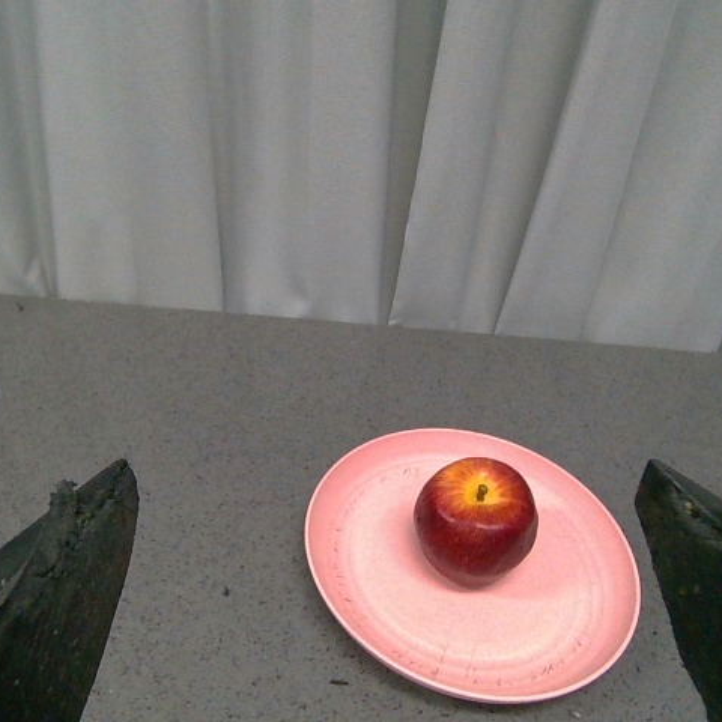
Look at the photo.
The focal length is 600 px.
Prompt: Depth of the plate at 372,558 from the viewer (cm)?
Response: 42.6 cm.

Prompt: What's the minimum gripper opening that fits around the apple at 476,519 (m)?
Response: 0.081 m.

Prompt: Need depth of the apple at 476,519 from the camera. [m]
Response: 0.374 m.

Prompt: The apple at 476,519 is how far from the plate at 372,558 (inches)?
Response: 3.5 in.

